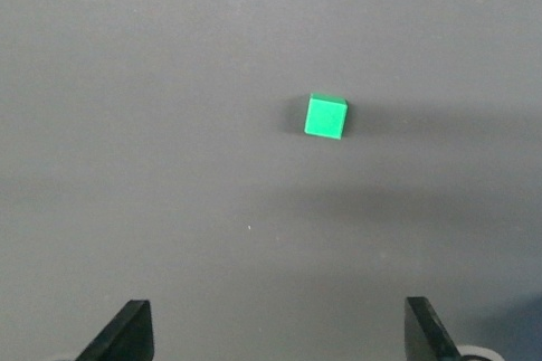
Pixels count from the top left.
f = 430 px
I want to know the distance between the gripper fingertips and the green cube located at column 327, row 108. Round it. approximately 28 cm
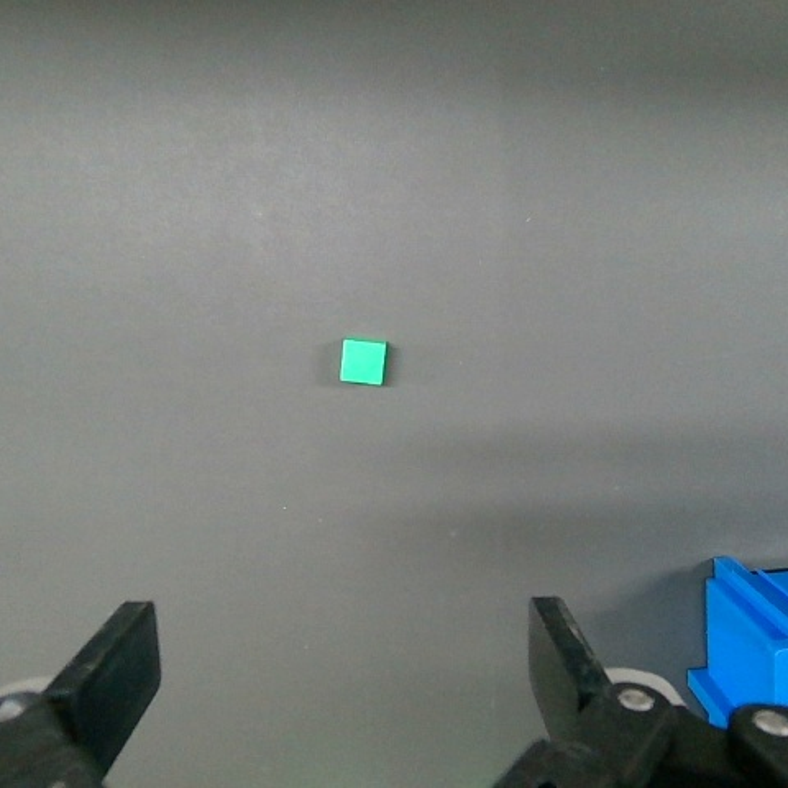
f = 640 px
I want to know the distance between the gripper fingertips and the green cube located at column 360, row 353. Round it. approximately 39 cm
